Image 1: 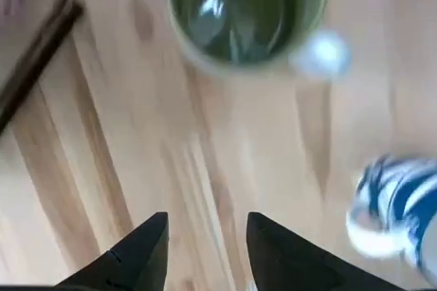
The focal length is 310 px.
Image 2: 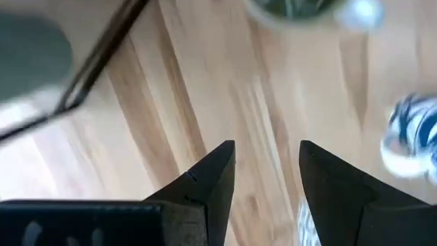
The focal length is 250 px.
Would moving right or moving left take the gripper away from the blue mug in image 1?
left
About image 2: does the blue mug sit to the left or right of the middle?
right
